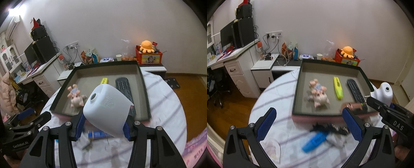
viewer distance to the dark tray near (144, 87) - 7.8 inches.
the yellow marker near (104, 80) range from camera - 11.9 inches.
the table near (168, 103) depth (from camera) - 7.2 inches.
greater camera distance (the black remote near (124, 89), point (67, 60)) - Point (67, 60).
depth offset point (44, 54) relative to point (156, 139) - 30.3 inches.
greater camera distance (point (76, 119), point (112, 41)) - Point (112, 41).
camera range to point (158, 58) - 29.8 inches.
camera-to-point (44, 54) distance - 32.0 inches.
